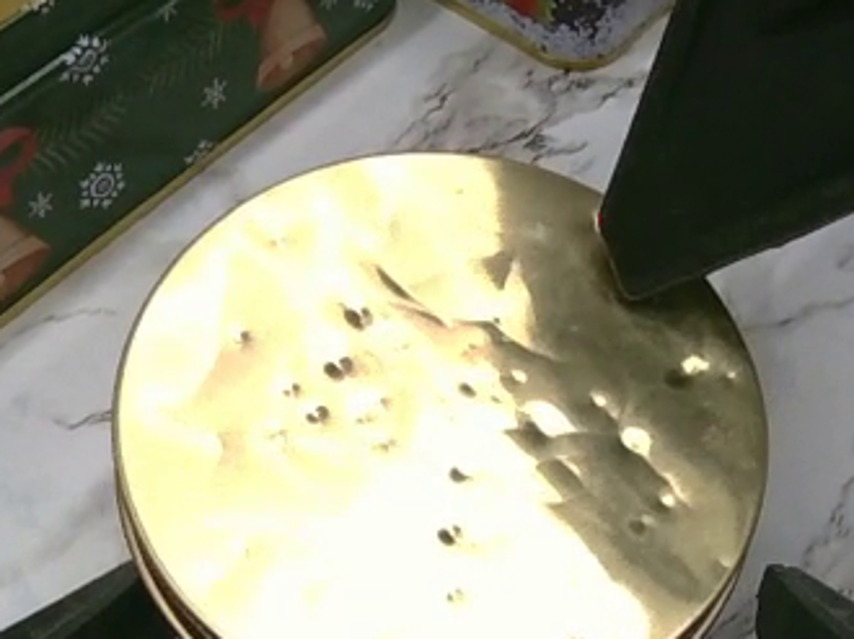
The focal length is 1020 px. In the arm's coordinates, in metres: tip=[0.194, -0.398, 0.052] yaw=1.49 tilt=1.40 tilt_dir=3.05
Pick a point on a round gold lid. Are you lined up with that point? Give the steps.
Round gold lid: at (438, 482)
Going straight down, the gripper lands at: (478, 595)
Error right in the image ≈ -0.006 m
Error up in the image ≈ 0.001 m
Image right, in the arm's axes = (cos(yaw), sin(yaw)) = (cos(1.49), sin(1.49)) = (0.081, 0.997)
Image up, in the arm's axes = (-sin(yaw), cos(yaw)) = (-0.997, 0.081)
Move = error right × image right + error up × image up = -0.006 × (0.081, 0.997) + 0.001 × (-0.997, 0.081) = (-0.001, -0.006) m
Target = tip + move = (0.194, -0.398) + (-0.001, -0.006) = (0.193, -0.404) m
Distance to move = √((-0.001)² + (-0.006)²) = 0.006 m
Lined up (within 0.02 m)? 0.006 < 0.02, so yes
